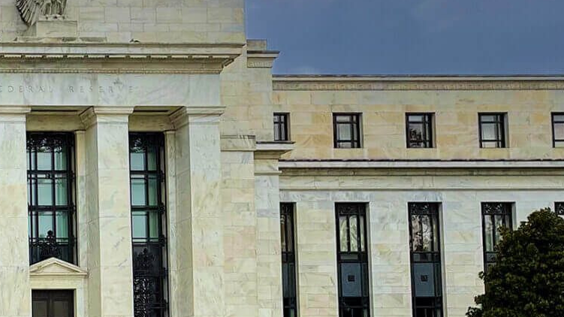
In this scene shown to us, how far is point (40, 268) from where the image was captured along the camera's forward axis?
6366 centimetres

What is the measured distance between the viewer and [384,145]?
239 ft

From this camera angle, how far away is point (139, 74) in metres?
63.3

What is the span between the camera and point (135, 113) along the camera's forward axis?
6429 centimetres

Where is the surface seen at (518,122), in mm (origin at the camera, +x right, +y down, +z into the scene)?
(10084, -1520, 73942)

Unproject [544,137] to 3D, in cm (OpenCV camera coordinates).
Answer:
(1120, -88, 7393)

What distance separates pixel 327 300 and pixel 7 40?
16675mm

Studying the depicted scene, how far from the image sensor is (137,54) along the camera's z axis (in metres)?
62.8

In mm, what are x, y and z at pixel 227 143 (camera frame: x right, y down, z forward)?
(-2058, -585, 66016)

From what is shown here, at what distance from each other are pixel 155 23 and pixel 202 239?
919cm

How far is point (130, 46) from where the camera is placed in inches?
2471

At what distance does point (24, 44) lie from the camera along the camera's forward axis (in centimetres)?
6207

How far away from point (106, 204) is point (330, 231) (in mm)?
11763

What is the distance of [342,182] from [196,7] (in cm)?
966

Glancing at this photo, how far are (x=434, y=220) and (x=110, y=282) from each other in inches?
635

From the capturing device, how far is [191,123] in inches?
2507

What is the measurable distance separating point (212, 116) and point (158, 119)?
233 centimetres

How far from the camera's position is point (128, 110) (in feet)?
207
